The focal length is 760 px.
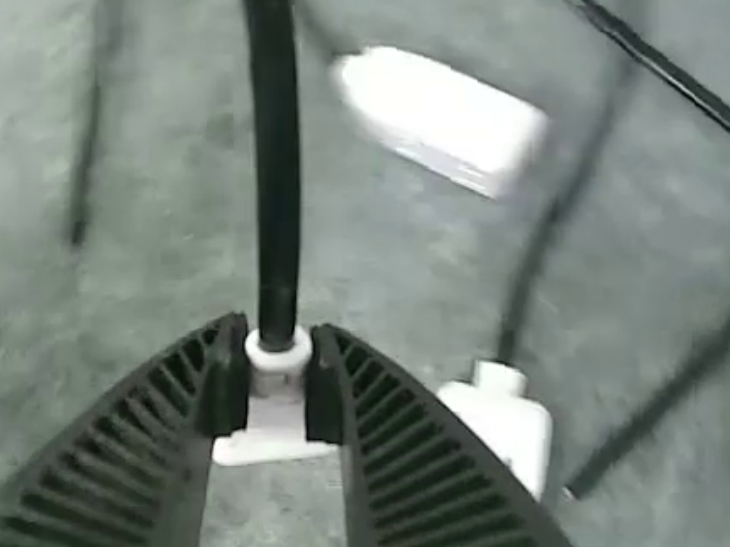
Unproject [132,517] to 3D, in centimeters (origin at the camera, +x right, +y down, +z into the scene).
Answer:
(-2.6, 2.7, 8.7)

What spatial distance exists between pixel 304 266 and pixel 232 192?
0.110ft

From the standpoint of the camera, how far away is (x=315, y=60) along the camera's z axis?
24.0 cm

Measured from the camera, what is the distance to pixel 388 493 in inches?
3.72

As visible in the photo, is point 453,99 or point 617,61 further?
point 617,61

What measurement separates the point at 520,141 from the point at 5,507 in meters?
0.151

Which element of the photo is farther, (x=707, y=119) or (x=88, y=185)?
(x=88, y=185)

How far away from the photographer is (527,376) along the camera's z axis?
0.216 metres

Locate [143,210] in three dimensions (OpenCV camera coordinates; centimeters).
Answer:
(-7.0, -2.0, 23.9)

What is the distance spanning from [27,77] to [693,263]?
218mm

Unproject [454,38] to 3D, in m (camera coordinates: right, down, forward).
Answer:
(0.028, -0.074, 0.236)

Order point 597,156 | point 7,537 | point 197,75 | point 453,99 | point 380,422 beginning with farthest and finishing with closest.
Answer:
point 197,75, point 597,156, point 453,99, point 380,422, point 7,537

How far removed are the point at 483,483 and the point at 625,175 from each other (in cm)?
14.9

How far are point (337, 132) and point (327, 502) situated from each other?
0.357 ft

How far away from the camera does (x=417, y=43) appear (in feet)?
0.778

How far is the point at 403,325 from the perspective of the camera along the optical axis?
223 mm

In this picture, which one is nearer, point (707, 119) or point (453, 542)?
point (453, 542)

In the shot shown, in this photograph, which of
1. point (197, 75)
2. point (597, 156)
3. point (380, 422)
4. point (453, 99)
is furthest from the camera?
point (197, 75)

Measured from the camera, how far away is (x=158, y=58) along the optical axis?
248mm

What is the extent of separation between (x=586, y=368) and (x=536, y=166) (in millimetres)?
59

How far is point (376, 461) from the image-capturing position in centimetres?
10.1

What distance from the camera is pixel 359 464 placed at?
0.100m

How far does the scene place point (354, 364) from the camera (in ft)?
0.404
